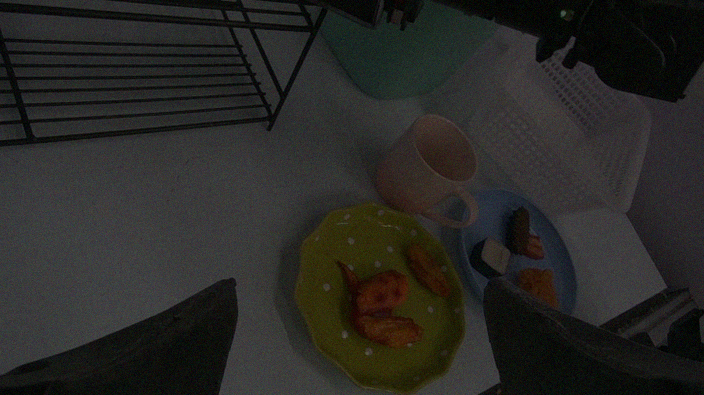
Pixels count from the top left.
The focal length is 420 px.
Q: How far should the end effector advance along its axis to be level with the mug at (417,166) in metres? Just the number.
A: 0.252
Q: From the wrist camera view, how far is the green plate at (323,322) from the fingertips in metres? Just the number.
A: 0.248
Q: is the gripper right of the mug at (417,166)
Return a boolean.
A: False
